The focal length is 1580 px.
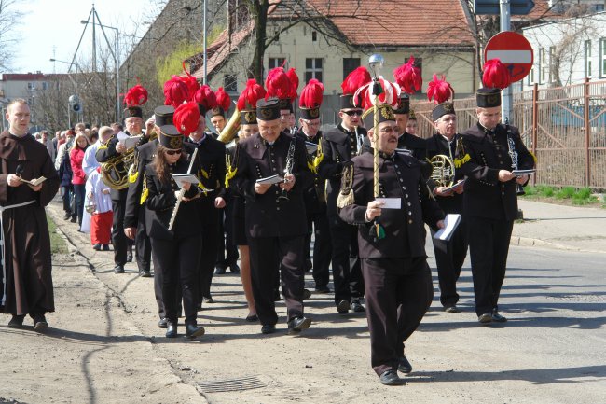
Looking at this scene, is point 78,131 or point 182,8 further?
point 182,8

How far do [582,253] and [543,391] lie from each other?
1297cm

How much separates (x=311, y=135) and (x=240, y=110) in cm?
92

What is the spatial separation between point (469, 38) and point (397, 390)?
55856mm

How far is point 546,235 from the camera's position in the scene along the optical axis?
84.4 feet

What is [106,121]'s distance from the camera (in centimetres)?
7307

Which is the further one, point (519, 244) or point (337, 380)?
point (519, 244)

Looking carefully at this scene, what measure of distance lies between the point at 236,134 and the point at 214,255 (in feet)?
7.00

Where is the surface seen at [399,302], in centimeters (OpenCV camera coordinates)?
(70, 73, 1137)

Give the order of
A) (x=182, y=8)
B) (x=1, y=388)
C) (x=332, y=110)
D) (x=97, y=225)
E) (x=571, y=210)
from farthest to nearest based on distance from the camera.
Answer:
1. (x=332, y=110)
2. (x=182, y=8)
3. (x=571, y=210)
4. (x=97, y=225)
5. (x=1, y=388)

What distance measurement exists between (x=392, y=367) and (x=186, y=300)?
3.37 meters

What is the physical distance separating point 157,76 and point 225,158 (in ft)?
185

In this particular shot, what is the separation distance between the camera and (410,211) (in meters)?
11.2

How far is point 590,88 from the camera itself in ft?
108

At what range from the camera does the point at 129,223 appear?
48.6ft

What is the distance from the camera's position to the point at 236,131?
1771 centimetres

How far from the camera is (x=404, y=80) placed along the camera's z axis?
15839mm

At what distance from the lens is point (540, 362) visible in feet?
38.8

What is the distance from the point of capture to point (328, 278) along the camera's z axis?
17765 millimetres

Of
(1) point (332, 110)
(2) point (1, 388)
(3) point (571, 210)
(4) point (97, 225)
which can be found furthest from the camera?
(1) point (332, 110)

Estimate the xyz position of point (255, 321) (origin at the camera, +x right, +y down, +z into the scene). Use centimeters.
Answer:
(-45, 115, 1522)

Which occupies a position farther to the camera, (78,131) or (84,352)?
(78,131)

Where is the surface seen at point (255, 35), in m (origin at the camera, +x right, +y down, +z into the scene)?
(-1.10, -3.87, 36.77)
